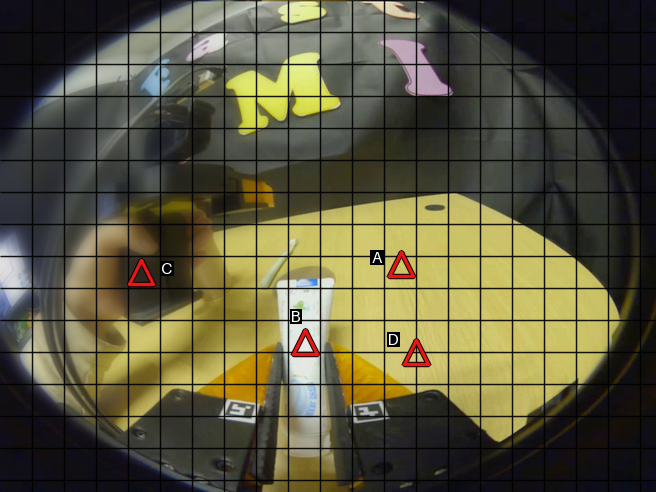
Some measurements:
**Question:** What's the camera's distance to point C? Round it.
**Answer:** ~11 cm

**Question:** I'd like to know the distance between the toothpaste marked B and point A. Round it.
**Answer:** ~22 cm

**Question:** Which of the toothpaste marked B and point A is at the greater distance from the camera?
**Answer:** point A

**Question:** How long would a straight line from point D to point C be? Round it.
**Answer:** ~23 cm

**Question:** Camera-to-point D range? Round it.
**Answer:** ~16 cm

